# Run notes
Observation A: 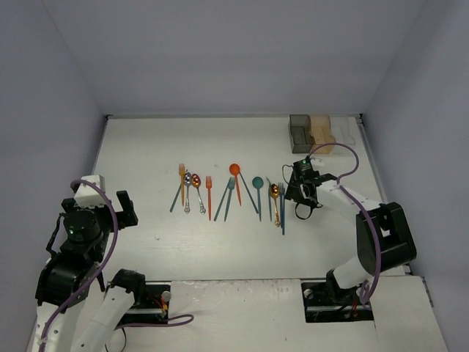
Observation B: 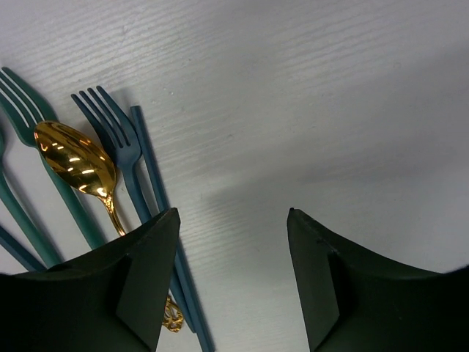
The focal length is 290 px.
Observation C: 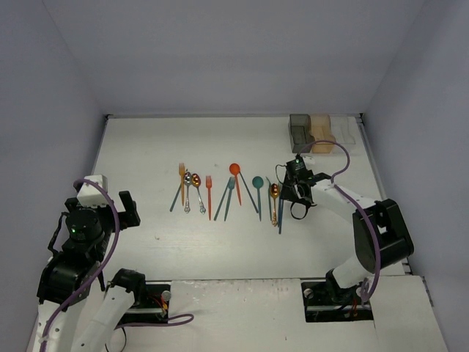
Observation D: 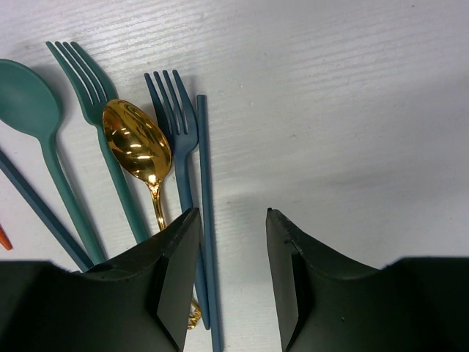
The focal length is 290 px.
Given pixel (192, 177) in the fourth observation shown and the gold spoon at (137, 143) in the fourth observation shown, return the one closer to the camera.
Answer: gold spoon at (137, 143) in the fourth observation shown
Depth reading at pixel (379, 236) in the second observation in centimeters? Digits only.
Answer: 17.5
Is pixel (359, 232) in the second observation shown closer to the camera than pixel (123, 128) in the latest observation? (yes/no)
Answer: no
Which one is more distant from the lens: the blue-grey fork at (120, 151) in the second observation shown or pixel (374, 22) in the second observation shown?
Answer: blue-grey fork at (120, 151) in the second observation shown
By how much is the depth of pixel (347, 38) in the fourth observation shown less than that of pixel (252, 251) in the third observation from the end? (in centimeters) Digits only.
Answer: 4.3
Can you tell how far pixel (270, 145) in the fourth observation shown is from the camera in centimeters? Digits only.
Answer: 16.3
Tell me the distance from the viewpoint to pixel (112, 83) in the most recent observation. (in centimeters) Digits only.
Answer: 16.2
